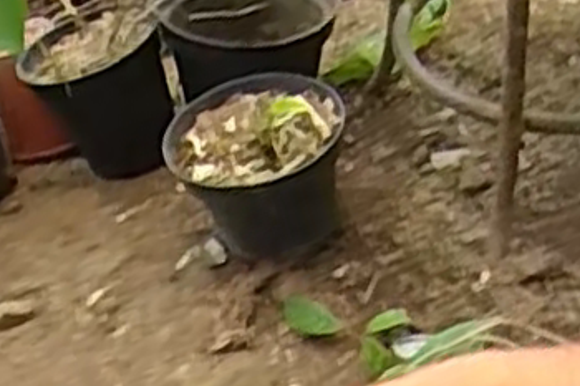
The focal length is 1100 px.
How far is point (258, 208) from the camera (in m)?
0.864
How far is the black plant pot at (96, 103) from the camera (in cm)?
106.1
